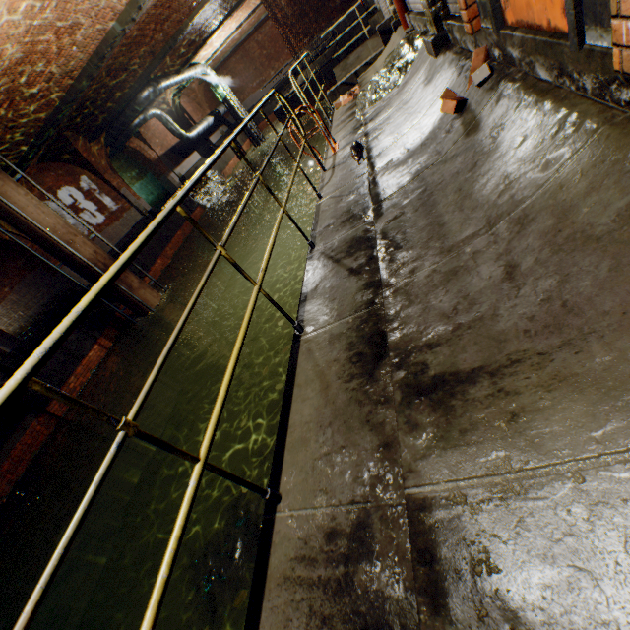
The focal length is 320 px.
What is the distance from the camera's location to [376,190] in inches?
127

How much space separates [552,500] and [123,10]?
11.6m

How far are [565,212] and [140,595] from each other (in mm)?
11610

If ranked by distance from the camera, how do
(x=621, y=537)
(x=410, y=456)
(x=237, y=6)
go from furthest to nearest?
(x=237, y=6), (x=410, y=456), (x=621, y=537)

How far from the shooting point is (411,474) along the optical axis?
1290 mm

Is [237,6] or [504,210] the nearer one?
[504,210]

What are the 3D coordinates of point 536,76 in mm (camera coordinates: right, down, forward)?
(1441, -1550, 2045)

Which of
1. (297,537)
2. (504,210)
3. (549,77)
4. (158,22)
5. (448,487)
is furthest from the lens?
(158,22)

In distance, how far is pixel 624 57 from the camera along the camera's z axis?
1.16 meters

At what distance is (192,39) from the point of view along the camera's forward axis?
1490 cm

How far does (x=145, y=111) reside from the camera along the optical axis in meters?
16.4

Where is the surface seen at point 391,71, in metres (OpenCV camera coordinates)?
(1.28, -4.10, 5.30)

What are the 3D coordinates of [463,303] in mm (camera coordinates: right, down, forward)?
(774, -59, 1646)

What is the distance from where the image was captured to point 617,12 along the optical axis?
3.63 feet

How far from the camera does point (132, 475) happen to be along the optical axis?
33.5ft

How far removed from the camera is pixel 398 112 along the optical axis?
429 centimetres

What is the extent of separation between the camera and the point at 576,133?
153 cm

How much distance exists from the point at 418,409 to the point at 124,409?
11.7 meters

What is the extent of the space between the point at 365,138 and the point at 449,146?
89.3 inches

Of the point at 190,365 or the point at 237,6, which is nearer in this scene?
the point at 190,365

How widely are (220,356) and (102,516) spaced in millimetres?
5865

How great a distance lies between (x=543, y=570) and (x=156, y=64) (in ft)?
55.8

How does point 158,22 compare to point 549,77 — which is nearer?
point 549,77
